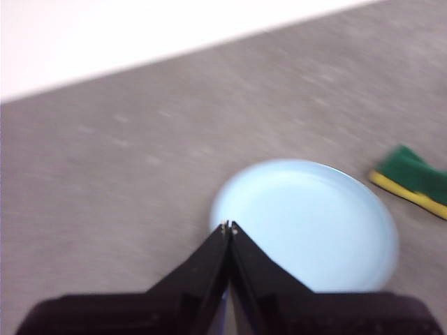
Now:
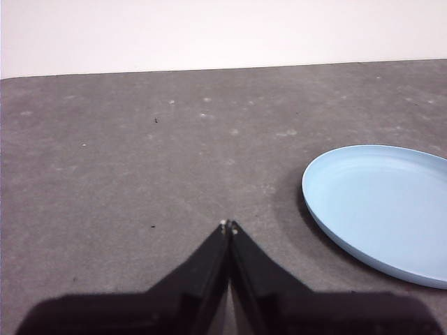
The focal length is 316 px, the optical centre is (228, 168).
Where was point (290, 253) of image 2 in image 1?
hidden
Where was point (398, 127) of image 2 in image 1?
[297, 120]
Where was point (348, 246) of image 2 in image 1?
hidden
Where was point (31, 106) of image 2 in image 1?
out of view
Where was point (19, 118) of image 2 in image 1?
out of view
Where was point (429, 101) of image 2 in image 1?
[328, 78]
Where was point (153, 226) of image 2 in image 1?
hidden
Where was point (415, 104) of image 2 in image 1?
[314, 85]
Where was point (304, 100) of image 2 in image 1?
[215, 99]
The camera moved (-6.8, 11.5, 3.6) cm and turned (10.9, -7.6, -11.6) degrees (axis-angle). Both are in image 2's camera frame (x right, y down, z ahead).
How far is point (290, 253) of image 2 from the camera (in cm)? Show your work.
In image 1: hidden, so can't triangulate
Depth ≈ 27.1 cm
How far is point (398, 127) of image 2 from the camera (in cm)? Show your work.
In image 1: (297, 120)
Lens distortion: small
Corrected for the turn = (297, 120) rotated by (-10.9, 7.6, 11.6) degrees = (344, 199)
Parallax in y = 199 - 127 = 72 px
Pixels from centre = 199 - 168 = 31 px
Depth = (focal length * move down - pixels from centre * move ahead) / parallax = (316 * 11.5 - 31 * 3.6) / 72 = (3634 - 111.6) / 72 = 3522.4 / 72 = 48.9 cm
